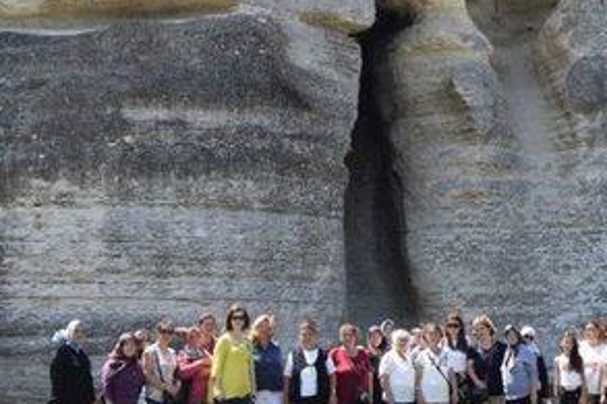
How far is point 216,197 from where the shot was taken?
72.2ft

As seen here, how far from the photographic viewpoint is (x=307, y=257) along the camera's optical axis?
73.9 ft

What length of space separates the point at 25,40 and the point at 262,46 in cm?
339

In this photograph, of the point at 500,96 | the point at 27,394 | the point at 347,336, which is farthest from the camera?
the point at 500,96

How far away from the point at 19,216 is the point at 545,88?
990 centimetres

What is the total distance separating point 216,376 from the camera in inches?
548

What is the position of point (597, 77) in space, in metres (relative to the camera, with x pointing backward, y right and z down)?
(-25.72, 4.92, -2.07)

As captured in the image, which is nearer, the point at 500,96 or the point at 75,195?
the point at 75,195

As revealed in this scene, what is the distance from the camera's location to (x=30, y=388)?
68.5ft

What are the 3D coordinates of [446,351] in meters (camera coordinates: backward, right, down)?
(-14.94, 1.37, 1.43)

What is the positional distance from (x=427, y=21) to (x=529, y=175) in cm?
310

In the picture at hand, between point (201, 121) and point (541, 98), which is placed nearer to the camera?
point (201, 121)

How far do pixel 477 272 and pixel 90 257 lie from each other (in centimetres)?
673

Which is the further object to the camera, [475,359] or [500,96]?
[500,96]

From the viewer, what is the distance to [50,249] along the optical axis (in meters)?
21.4

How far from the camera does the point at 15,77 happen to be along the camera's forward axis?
22.5 meters

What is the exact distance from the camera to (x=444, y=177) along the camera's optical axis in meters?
25.6

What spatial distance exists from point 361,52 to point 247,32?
3.78 meters

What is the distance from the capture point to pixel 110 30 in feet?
74.8

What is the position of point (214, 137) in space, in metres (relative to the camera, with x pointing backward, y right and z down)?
(-22.24, -1.26, -0.91)

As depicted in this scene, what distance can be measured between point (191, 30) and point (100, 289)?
410 cm

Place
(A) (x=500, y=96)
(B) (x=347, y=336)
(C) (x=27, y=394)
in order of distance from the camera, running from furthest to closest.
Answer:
1. (A) (x=500, y=96)
2. (C) (x=27, y=394)
3. (B) (x=347, y=336)

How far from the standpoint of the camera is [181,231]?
71.3ft
